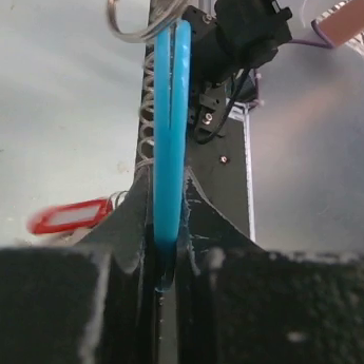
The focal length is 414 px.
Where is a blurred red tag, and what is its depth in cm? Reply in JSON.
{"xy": [73, 216], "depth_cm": 37.1}
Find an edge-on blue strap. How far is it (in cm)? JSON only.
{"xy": [169, 135], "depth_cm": 9.2}
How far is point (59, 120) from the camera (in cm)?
40.7
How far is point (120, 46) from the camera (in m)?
0.498
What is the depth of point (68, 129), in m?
0.409
